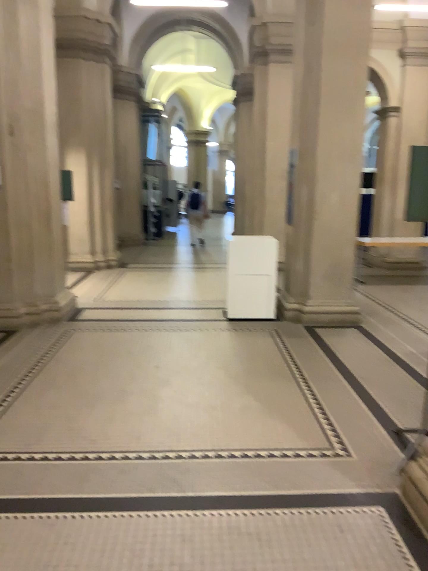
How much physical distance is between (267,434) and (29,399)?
1.79 metres

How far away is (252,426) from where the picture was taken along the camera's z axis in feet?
10.4

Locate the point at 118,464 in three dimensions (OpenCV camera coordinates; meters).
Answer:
(-0.54, 1.05, 2.71)

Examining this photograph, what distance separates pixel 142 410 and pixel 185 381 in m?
0.59

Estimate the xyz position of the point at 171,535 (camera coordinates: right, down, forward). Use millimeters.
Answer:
(-190, 1171, 2172)

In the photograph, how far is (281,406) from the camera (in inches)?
137

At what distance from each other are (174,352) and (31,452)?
6.32ft

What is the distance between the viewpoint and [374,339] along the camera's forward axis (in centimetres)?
495

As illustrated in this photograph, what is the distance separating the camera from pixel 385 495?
8.05 ft

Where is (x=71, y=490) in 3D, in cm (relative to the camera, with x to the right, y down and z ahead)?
(-74, 110, 247)

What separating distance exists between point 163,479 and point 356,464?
1.12m

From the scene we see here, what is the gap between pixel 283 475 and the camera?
2.64m

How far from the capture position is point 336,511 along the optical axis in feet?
7.70

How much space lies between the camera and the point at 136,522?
2262mm

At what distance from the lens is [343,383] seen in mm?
3877

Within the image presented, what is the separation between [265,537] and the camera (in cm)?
217
